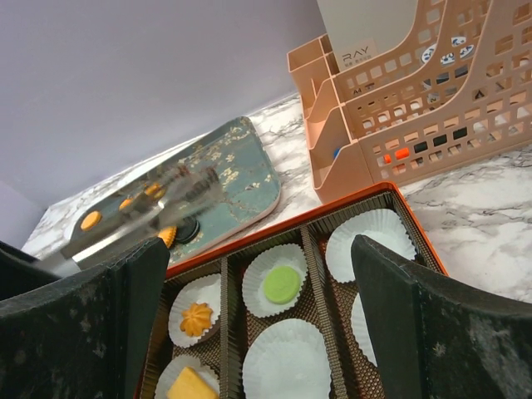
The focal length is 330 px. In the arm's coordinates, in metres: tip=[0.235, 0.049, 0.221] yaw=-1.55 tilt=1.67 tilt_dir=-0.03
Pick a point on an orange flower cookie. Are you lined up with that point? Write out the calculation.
Orange flower cookie: at (196, 317)
Where the gripper would land if it went straight down: (370, 378)
Gap right in the image ≈ -0.186 m
Gap up in the image ≈ 0.092 m
Image right, in the arm's axes = (cos(yaw), sin(yaw)) = (cos(-1.55), sin(-1.55)) = (0.021, -1.000)
Image up, in the arm's axes = (-sin(yaw), cos(yaw)) = (1.000, 0.021)
Move = gap right * image right + gap up * image up = -0.186 * (0.021, -1.000) + 0.092 * (1.000, 0.021) = (0.088, 0.188) m
New position = tip + move = (0.235, 0.049) + (0.088, 0.188) = (0.323, 0.237) m
Length of the move = sqrt(0.088^2 + 0.188^2) = 0.208 m
Lined up (within 0.02 m)? 0.208 >= 0.02, so no
